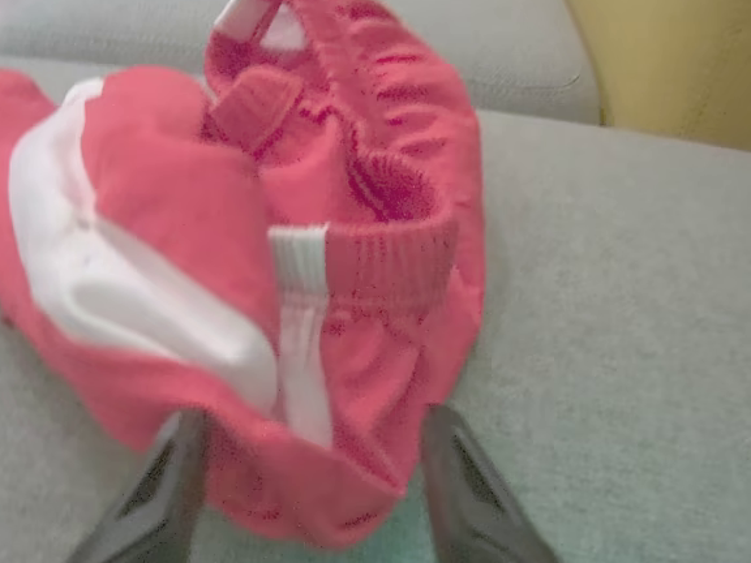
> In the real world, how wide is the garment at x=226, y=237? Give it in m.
I'd say 0.129 metres.
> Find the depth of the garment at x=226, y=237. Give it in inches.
It's 5.1 inches away.
